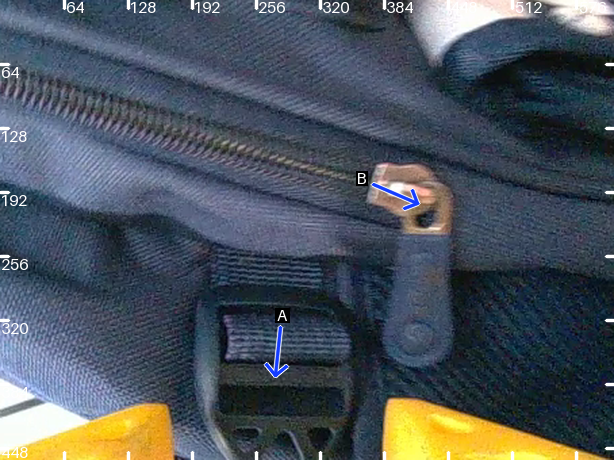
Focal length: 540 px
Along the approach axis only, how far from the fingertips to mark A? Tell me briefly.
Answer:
0.6 inches forward.
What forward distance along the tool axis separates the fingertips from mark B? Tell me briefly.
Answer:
Around 1.2 inches forward.
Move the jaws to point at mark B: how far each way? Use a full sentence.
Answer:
Move 1.1 inches right and 1.2 inches up to align with mark B.
